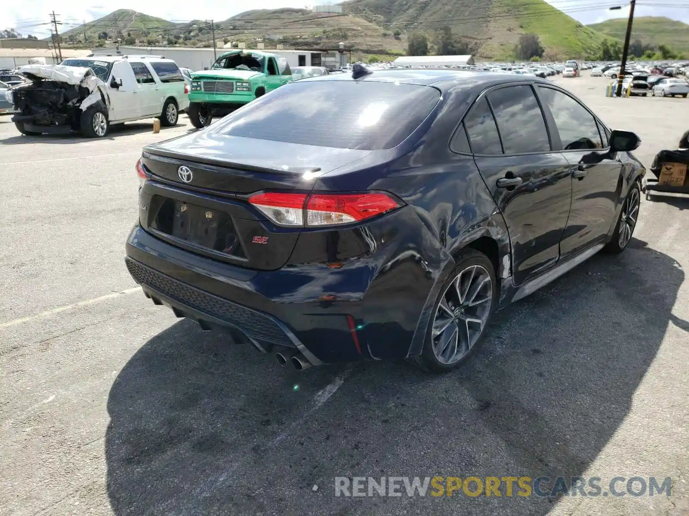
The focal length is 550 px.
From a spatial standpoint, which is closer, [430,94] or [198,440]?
[198,440]

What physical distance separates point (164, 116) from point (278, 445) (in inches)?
605

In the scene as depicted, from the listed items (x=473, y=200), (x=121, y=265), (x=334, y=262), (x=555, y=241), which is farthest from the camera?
(x=121, y=265)

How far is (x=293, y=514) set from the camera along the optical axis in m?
2.31

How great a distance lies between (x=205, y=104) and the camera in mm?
15711

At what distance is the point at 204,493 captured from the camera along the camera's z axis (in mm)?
2404

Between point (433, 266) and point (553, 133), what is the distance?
1860 millimetres

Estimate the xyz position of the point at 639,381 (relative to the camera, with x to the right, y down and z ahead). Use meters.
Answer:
(1.82, 0.77, 3.41)

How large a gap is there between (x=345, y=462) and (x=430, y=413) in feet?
2.05

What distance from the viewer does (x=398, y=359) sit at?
2.97 meters

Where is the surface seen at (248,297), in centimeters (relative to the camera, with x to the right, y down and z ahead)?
(-47, 19, 268)

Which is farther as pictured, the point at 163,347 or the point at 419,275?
the point at 163,347

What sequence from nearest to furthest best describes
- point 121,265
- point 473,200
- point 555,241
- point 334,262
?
point 334,262
point 473,200
point 555,241
point 121,265

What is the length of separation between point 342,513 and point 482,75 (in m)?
2.86

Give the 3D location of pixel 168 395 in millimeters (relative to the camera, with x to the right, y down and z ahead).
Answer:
(-989, 774, 3104)

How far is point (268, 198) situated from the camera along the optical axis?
2592 millimetres

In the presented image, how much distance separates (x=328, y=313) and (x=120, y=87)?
13.8 m

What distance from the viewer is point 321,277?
8.54 feet

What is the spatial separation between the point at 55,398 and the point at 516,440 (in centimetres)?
249

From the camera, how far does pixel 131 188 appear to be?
805 centimetres

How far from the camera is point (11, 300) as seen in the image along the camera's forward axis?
4.23 m

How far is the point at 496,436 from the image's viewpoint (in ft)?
9.34
